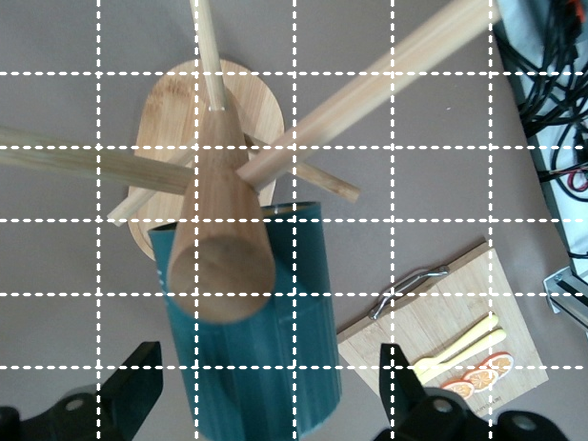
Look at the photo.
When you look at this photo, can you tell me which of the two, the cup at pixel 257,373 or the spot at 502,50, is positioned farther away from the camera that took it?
The more distant is the spot at 502,50.

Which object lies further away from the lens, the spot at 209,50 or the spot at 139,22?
The spot at 139,22 is the farther one.

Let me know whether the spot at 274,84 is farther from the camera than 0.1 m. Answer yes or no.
Yes

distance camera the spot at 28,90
It's about 0.31 m away.

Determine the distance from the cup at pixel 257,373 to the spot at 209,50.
Roughly 0.16 m in a straight line.

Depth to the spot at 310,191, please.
Looks like 0.40 m.

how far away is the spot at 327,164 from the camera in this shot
It's about 0.39 m away.

